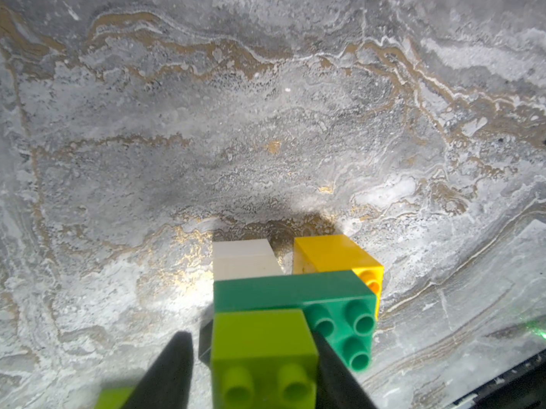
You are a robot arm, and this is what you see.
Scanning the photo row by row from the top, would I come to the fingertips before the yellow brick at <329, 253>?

no

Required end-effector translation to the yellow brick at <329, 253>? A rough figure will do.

4 centimeters to the right; 1 centimeter up; 4 centimeters forward

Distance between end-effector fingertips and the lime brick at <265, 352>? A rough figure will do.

3 centimeters

